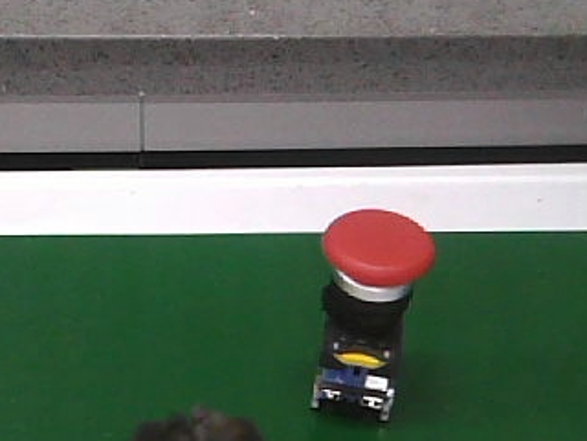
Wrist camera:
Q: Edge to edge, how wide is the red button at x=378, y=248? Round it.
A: Around 4cm
